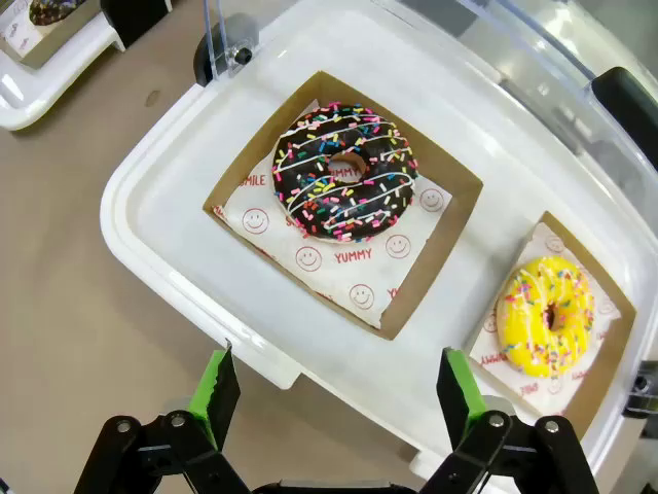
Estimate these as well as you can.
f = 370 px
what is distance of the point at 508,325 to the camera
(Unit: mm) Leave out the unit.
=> 233
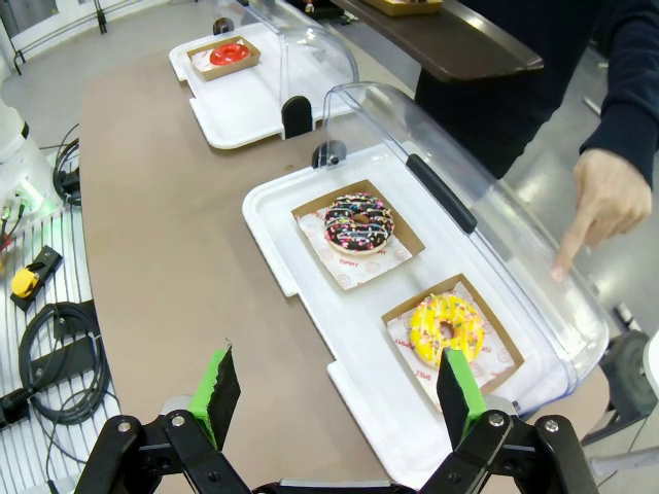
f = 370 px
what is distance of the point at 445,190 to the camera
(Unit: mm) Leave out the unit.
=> 313
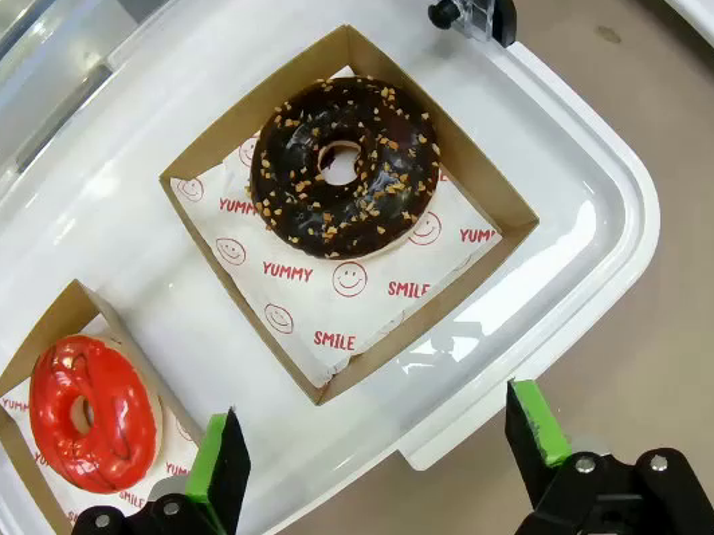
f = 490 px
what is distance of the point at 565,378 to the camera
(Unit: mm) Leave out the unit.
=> 229
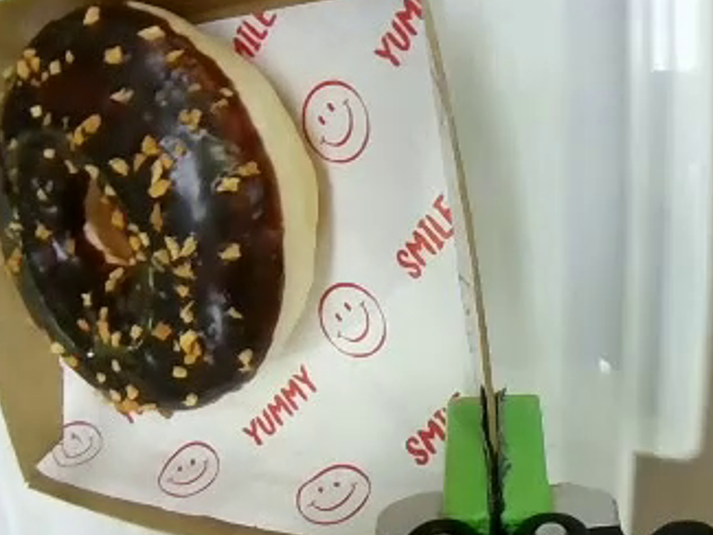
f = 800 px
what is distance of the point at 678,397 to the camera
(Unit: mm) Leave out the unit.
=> 165
